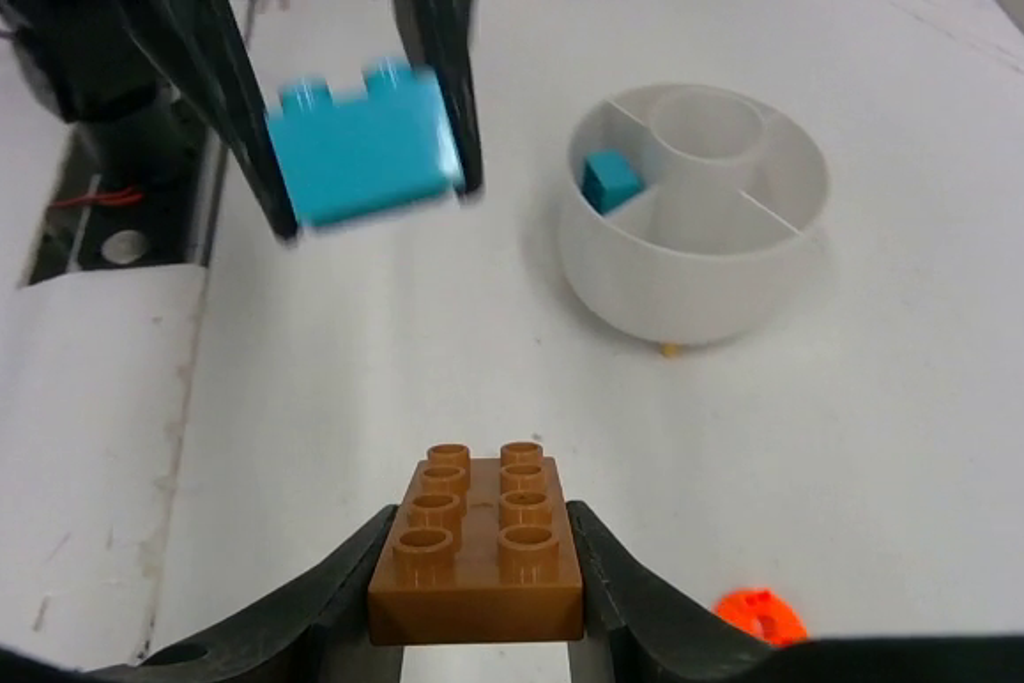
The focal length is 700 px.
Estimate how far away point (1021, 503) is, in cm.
39.0
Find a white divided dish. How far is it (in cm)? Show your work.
Location: (699, 257)
Opposite edges: (676, 344), (706, 87)
Size in the image = sqrt((706 - 676)**2 + (344 - 87)**2) = 259 px
Actual size ~ 14.4 cm
Distance from the camera = focal length * actual size / size in the image = 700 * 14.4 / 259 = 38.9 cm
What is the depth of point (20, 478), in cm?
39.1
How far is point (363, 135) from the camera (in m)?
0.13
